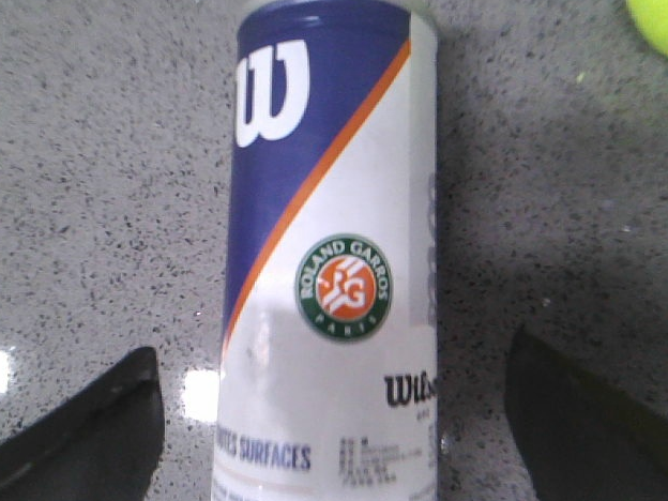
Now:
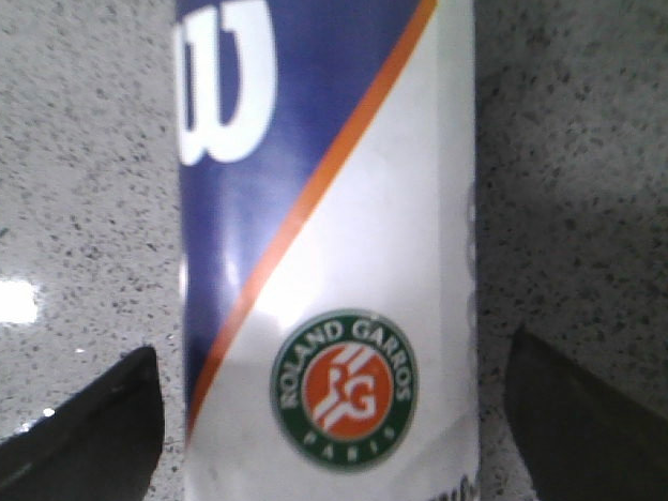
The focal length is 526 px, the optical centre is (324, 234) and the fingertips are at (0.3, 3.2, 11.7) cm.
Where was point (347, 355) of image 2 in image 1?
[347, 263]
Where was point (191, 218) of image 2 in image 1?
[241, 181]
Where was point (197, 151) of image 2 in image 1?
[251, 136]
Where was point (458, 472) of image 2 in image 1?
[420, 363]
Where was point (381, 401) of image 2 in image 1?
[368, 297]
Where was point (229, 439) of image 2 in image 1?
[263, 323]
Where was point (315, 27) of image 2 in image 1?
[335, 59]
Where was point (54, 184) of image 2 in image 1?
[113, 191]
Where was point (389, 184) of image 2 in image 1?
[377, 158]
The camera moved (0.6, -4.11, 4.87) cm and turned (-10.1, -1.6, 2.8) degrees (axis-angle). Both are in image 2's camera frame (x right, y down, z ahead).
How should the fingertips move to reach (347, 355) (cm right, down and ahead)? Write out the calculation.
In image 1: (347, 263)
Lens distortion: small
Corrected for the turn = (347, 263) rotated by (10.1, 1.6, -2.8) degrees = (361, 168)
Parallax in y = 168 − 355 = -187 px
Pixels from centre = 168 − 234 = -66 px
Depth = (focal length × move down − pixels from centre × move ahead) ÷ parallax = (526 × (-4.11) − (-66) × 4.87) ÷ (-187) = (-2161.86 − (-321.42)) ÷ (-187) = -1840.44 ÷ (-187) = 9.8 cm
Right of the camera = (x − centre x) × depth ÷ focal length = (347 − 324) × 9.8 ÷ 526 = 0.4 cm
Down from the camera = (y − centre y) × depth ÷ focal length = (355 − 234) × 9.8 ÷ 526 = 2.3 cm
From the fingertips = (right, down, depth) − fingertips = (0.4, 2.3, 9.8) − (0.3, 3.2, 11.7) = (0.1, -0.9, -1.9) cm
Would closing now pinch that exact spot? maybe
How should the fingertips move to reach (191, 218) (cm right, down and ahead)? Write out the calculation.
In image 1: (241, 181)
Lens distortion: small
Corrected for the turn = (241, 181) rotated by (10.1, 1.6, -2.8) degrees = (249, 89)
Parallax in y = 89 − 218 = -129 px
Pixels from centre = 89 − 234 = -145 px
Depth = (focal length × move down − pixels from centre × move ahead) ÷ parallax = (526 × (-4.11) − (-145) × 4.87) ÷ (-129) = (-2161.86 − (-706.15)) ÷ (-129) = -1455.71 ÷ (-129) = 11.3 cm
Right of the camera = (x − centre x) × depth ÷ focal length = (191 − 324) × 11.3 ÷ 526 = -2.9 cm
Down from the camera = (y − centre y) × depth ÷ focal length = (218 − 234) × 11.3 ÷ 526 = -0.3 cm
From the fingertips = (right, down, depth) − fingertips = (-2.9, -0.3, 11.3) − (0.3, 3.2, 11.7) = (-3.2, -3.5, -0.4) cm
Would closing now pinch that exact spot? no
